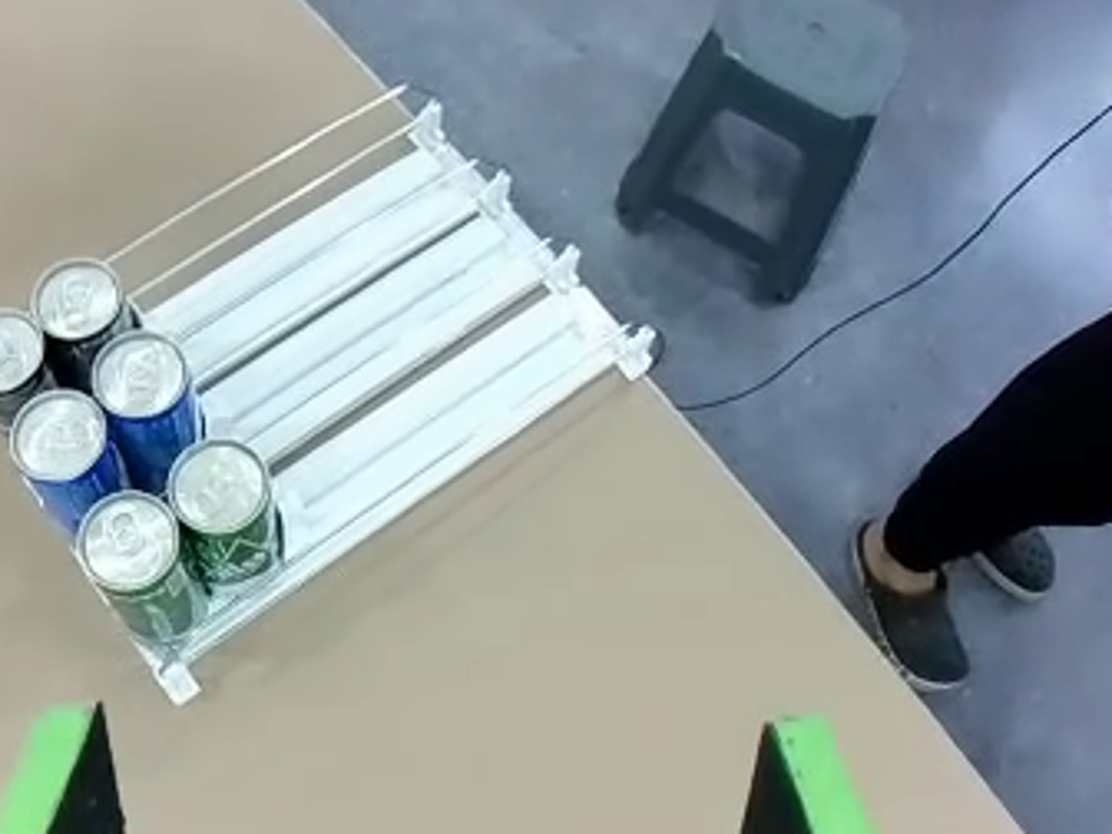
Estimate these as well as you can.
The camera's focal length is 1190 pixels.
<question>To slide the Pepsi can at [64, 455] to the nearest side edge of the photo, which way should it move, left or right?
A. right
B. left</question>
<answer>B</answer>
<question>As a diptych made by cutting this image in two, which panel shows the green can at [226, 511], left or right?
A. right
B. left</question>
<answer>B</answer>
